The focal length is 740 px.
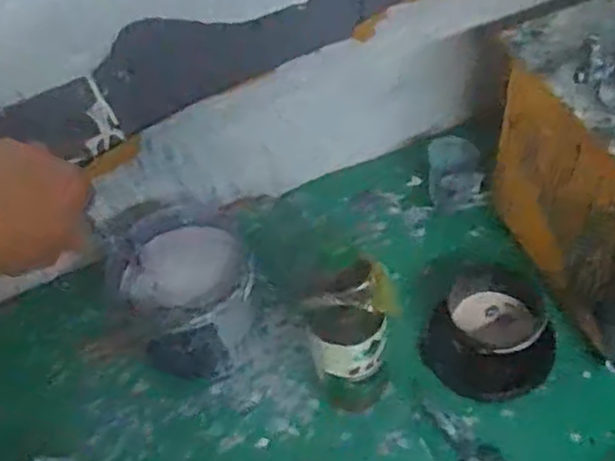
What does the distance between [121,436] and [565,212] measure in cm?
44.9

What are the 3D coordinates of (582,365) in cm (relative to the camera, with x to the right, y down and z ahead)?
(25.6, 12.6, 67.3)

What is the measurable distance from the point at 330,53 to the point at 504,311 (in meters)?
0.309

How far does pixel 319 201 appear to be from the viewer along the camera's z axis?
0.829m

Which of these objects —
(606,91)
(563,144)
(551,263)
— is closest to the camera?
(606,91)

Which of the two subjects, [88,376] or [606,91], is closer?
[606,91]

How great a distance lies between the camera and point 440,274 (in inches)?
29.04

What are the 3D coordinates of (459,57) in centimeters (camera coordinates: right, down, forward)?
(17.2, -19.5, 81.6)

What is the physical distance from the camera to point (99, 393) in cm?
70.1

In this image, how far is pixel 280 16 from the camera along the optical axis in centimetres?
68.3

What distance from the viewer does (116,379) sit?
0.702 m

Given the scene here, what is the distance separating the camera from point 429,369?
687 millimetres

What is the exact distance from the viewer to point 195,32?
662 millimetres

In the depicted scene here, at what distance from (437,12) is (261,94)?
0.659ft

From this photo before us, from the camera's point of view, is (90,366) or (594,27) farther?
(90,366)

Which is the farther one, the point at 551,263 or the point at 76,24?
the point at 551,263

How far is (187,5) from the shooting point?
0.637m

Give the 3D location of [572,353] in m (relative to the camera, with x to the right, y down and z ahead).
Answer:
(0.250, 0.116, 0.680)

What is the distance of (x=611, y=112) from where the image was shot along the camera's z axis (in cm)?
55.4

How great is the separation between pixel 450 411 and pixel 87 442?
1.070ft

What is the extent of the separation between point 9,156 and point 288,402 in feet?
1.098

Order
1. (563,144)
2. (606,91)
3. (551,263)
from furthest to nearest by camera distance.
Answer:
(551,263) → (563,144) → (606,91)

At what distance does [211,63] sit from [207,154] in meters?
0.111
